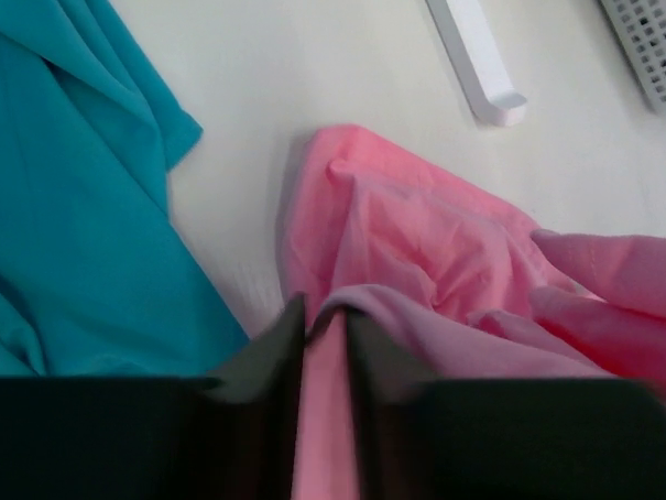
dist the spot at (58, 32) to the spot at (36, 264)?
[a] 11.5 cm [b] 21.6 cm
[a]
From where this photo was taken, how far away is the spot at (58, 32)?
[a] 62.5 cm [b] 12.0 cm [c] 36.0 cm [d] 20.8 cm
[d]
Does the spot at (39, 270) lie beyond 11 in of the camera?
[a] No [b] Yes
[a]
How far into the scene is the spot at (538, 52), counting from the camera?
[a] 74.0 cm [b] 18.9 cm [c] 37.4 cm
[c]
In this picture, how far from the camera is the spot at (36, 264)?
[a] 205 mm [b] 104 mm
[a]
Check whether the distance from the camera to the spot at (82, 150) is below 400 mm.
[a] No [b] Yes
[b]
